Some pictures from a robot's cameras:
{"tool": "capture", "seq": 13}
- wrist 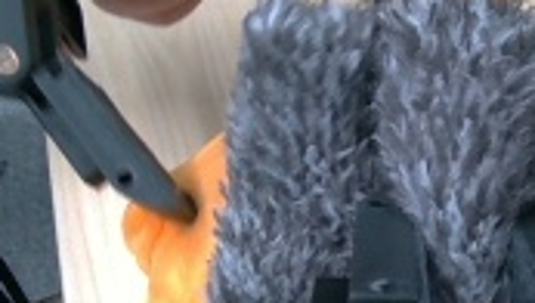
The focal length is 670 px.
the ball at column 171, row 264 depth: 0.16 m
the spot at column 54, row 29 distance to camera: 0.16 m
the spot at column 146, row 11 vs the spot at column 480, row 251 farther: The spot at column 146, row 11
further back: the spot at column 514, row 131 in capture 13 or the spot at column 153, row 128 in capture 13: The spot at column 153, row 128 in capture 13
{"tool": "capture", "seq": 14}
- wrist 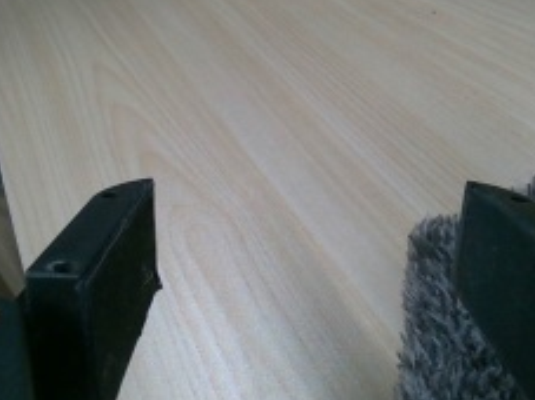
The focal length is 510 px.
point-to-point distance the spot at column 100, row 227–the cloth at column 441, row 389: 0.09 m
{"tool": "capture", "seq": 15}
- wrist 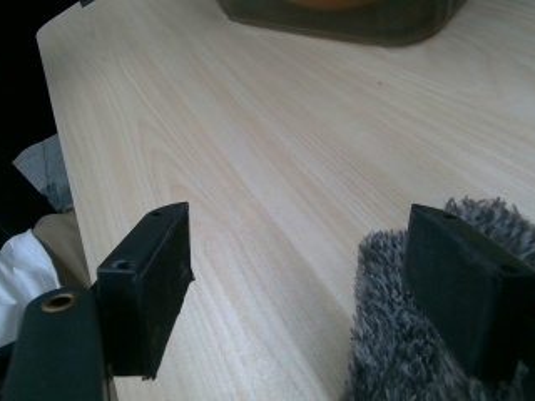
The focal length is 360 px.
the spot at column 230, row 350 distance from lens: 0.16 m
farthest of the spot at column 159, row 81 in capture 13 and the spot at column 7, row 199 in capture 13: The spot at column 7, row 199 in capture 13
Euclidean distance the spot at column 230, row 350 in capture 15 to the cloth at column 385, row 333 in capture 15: 0.07 m
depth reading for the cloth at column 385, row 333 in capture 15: 0.12 m
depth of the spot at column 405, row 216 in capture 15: 0.16 m
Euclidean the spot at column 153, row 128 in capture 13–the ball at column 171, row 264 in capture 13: 0.16 m
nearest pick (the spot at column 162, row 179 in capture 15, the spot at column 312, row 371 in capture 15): The spot at column 312, row 371 in capture 15
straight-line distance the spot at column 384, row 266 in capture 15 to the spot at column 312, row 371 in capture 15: 0.05 m
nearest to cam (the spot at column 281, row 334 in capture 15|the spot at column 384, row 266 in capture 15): The spot at column 384, row 266 in capture 15
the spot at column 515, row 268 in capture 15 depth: 0.07 m
